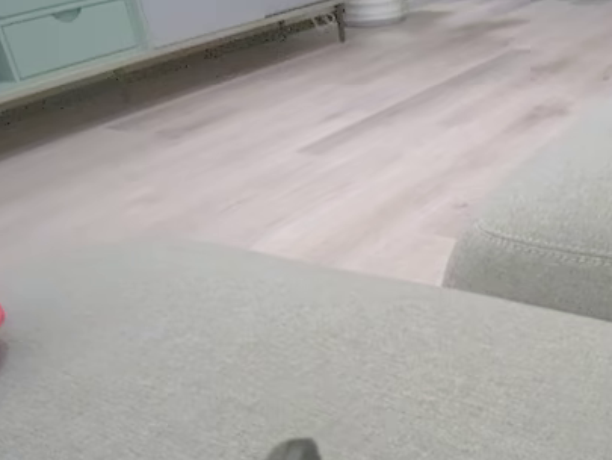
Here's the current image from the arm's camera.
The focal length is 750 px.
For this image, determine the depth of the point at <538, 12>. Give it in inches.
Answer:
About 135.7 inches.
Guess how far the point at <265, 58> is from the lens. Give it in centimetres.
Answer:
317.4 centimetres from the camera.
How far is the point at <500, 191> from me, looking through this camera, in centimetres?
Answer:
The point at <500, 191> sits about 62.8 centimetres away.
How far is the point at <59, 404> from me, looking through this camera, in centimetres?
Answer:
36.3 centimetres or so.
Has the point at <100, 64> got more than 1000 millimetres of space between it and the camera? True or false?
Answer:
True
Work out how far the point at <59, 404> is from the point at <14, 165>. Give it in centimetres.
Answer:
About 199.0 centimetres.
